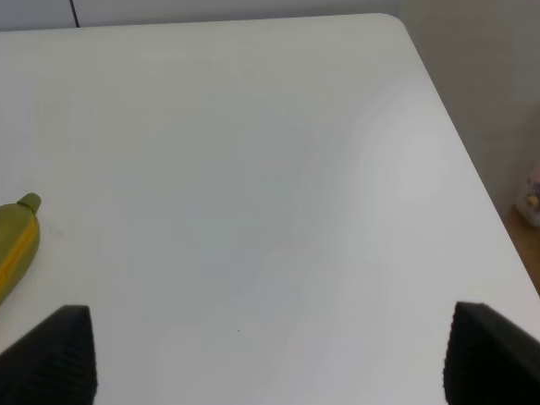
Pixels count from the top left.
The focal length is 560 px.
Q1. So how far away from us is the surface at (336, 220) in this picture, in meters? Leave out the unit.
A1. 0.499

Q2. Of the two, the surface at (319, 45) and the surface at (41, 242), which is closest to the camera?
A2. surface at (41, 242)

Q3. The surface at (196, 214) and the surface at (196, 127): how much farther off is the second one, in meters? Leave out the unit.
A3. 0.075

